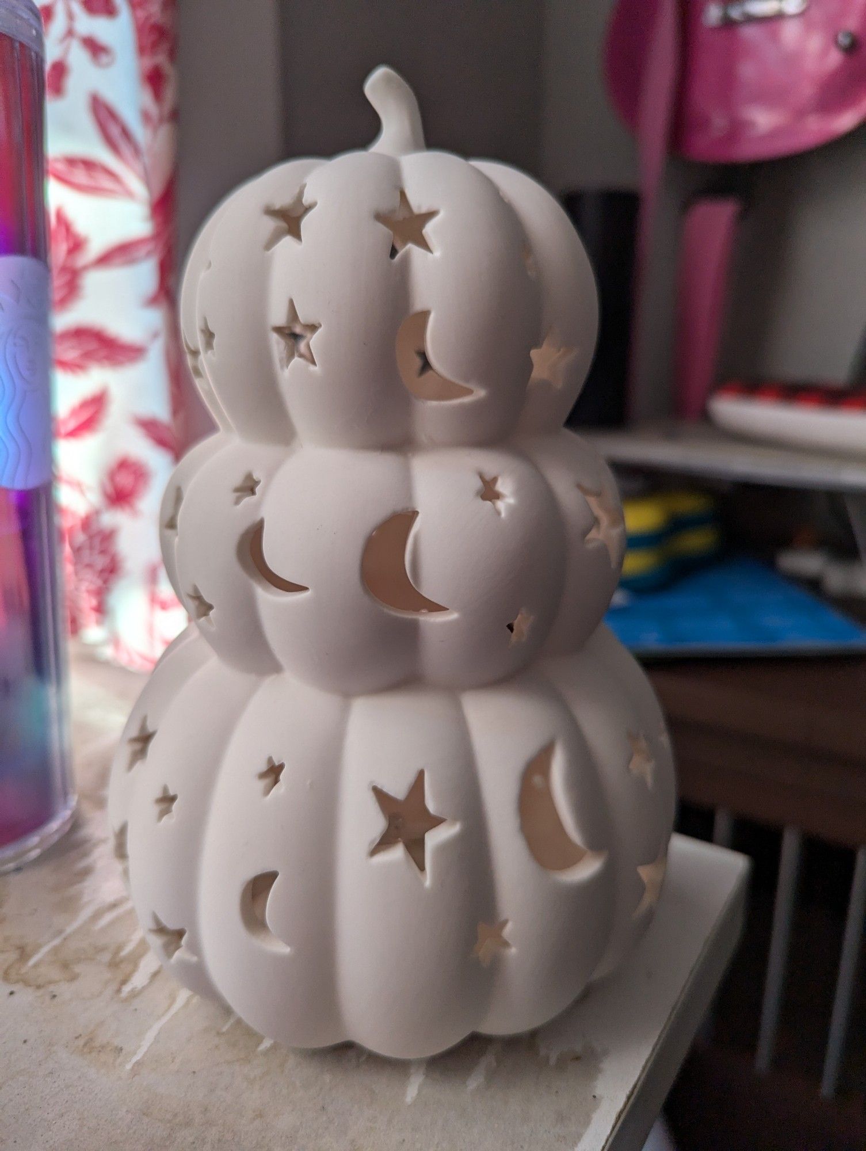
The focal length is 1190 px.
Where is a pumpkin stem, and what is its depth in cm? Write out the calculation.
Position in the image: (394, 113)
Edge pixels: (380, 64), (404, 154)
Apparent span = √((404 − 380)² + (154 − 64)²) = 93 px
True span ≈ 2.1 cm
Distance = focal length × true span / apparent span = 1190 × 2.1 / 93 = 26.9 cm
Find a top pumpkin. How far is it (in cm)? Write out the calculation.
Position in the image: (388, 296)
Edge pixels: (181, 303), (595, 296)
Apparent span = √((595 − 181)² + (303 − 296)²) = 414 px
True span ≈ 8.7 cm
Distance = focal length × true span / apparent span = 1190 × 8.7 / 414 = 25.0 cm
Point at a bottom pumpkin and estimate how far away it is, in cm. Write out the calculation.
Position in the image: (394, 842)
Edge pixels: (118, 847), (666, 838)
Apparent span = √((666 − 118)² + (847 − 838)²) = 548 px
True span ≈ 11.8 cm
Distance = focal length × true span / apparent span = 1190 × 11.8 / 548 = 25.6 cm
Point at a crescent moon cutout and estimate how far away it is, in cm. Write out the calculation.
Position in the image: (547, 819)
Edge pixels: (530, 759), (563, 870)
Apparent span = √((563 − 530)² + (870 − 759)²) = 116 px
True span ≈ 2.6 cm
Distance = focal length × true span / apparent span = 1190 × 2.6 / 116 = 26.7 cm
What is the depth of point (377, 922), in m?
0.25
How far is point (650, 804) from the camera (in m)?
0.27
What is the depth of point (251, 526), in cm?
25.3
